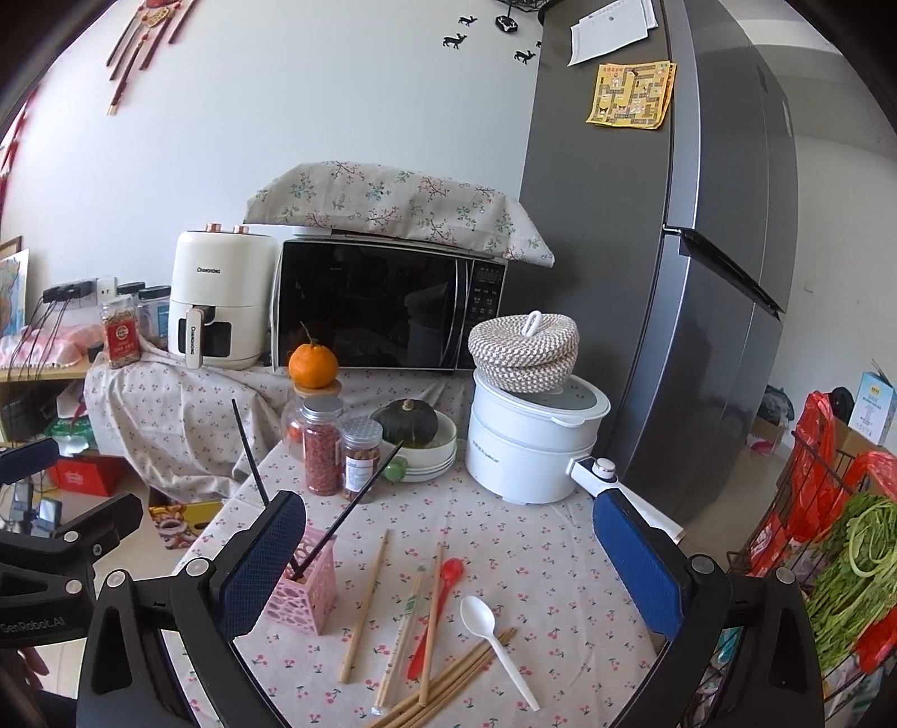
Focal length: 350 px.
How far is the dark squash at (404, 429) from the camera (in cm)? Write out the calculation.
Real size: about 7.8 cm
Edges: (404, 399), (404, 446)
Size in pixels = 446 - 399 = 47 px
Distance from the camera = focal length * real size / size in pixels = 350 * 7.8 / 47 = 58.1 cm
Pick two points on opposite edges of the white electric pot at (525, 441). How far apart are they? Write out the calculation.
Real size: about 20.5 cm
Edges: (469, 432), (594, 444)
Size in pixels = sqrt((594 - 469)^2 + (444 - 432)^2) = 126 px
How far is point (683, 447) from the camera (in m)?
0.678
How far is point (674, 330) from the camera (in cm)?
50.3
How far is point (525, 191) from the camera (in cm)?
88.6
